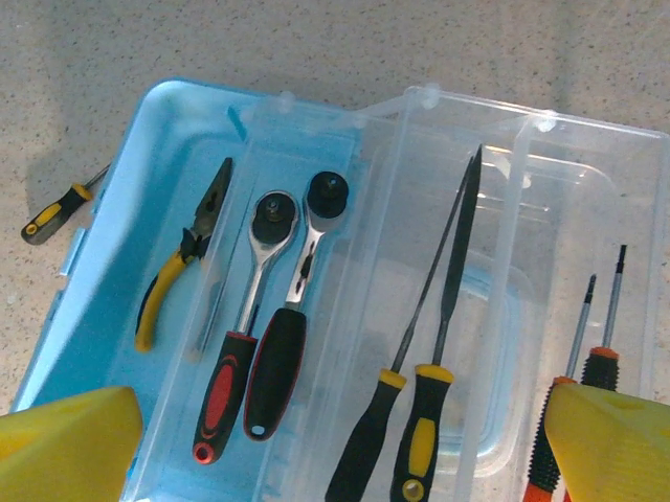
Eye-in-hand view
Counting the slim yellow-and-black screwdriver located at (59, 215) and the black-handled ratchet located at (278, 372), how many lie further right in the image than the black-handled ratchet located at (278, 372): none or one?
A: none
B: one
Answer: A: none
Which side of the slim yellow-and-black screwdriver located at (59, 215), left or right as the camera sees it, would you poke so that it slides farther from the black-handled ratchet located at (278, 372)?
A: right
B: left
Answer: A: right
After applying np.flipud to the image, which would appear higher, the black-handled ratchet located at (278, 372) or the slim yellow-and-black screwdriver located at (59, 215)?
A: the black-handled ratchet
B: the slim yellow-and-black screwdriver
Answer: A: the black-handled ratchet
Is the sign of range_to(the slim yellow-and-black screwdriver located at (59, 215)) minus range_to(the red-and-black-handled ratchet located at (225, 387)) positive or negative?
A: positive
B: negative
Answer: A: positive
If the red-and-black-handled ratchet located at (225, 387) were moved farther out on its current side of the gripper, which way would it go in the image, left or right?
A: left
B: right
Answer: A: left
Is the sign of range_to(the black-handled ratchet located at (278, 372)) minus range_to(the slim yellow-and-black screwdriver located at (59, 215)) negative or positive?
A: positive
B: negative
Answer: B: negative
